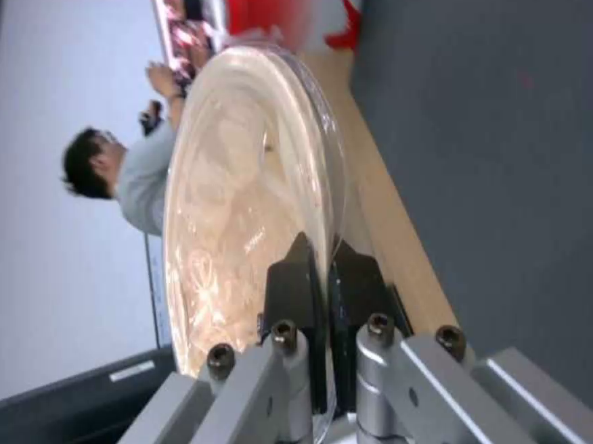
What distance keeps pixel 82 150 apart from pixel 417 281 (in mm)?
1334

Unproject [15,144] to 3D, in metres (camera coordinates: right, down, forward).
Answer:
(-2.807, -0.580, 3.194)

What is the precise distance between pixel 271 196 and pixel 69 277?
133.29 inches

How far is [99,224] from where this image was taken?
289.5 cm

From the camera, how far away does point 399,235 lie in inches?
25.64

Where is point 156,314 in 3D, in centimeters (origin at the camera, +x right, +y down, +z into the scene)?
(-123.1, 61.6, 284.0)

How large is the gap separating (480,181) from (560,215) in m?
0.102

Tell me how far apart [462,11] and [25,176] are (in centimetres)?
394.7

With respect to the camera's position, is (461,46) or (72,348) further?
(72,348)

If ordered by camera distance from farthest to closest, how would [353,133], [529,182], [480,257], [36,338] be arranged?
1. [36,338]
2. [353,133]
3. [480,257]
4. [529,182]

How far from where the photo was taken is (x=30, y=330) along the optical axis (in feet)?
8.788

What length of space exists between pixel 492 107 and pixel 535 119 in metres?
0.054

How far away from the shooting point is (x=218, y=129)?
18.7cm

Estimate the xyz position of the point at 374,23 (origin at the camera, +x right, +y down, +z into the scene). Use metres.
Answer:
(0.139, -0.265, 0.589)

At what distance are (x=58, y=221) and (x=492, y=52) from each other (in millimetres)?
3560

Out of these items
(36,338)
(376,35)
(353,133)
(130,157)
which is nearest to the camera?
(376,35)

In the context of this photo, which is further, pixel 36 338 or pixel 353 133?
pixel 36 338

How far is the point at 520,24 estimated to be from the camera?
1.136 ft

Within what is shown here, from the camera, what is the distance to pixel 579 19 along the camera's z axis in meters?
0.297

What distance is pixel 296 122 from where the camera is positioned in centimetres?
13.9

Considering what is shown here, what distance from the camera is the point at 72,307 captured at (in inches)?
109.73

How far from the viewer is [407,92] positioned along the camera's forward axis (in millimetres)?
540

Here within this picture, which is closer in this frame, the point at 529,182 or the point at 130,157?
the point at 529,182
